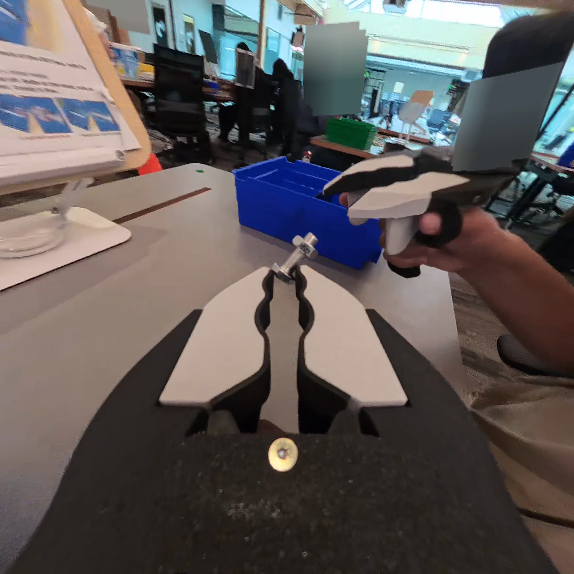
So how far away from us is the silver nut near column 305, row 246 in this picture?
13.1 centimetres.
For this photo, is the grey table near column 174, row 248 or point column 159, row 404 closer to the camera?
It looks like point column 159, row 404 is nearer.
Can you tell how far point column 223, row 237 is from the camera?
Maybe 45.2 centimetres.
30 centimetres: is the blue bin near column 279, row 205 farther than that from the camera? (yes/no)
Yes
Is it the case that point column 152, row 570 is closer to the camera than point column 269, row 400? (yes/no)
Yes
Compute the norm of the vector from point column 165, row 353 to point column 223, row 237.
Around 40.1 centimetres, point to point.
